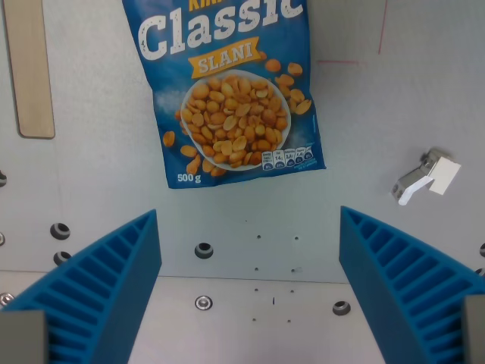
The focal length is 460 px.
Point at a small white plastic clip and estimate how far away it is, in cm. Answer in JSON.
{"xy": [426, 176], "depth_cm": 50.6}
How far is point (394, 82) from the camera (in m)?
0.48
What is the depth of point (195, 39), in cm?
40.3
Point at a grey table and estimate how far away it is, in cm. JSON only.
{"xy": [250, 227], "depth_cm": 55.5}
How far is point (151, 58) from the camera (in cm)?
41.8
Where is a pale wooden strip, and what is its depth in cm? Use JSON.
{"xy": [29, 67], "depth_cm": 46.7}
